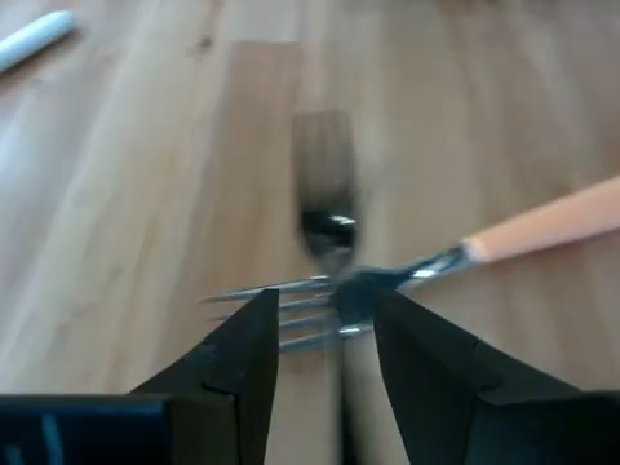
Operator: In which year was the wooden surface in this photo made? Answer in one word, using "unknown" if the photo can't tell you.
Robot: Unknown
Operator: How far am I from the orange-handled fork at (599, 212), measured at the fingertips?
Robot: About 0.106 m.
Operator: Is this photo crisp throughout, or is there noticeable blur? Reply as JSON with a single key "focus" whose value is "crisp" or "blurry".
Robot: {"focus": "blurry"}
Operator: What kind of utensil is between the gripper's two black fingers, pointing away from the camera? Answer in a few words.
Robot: A metal fork
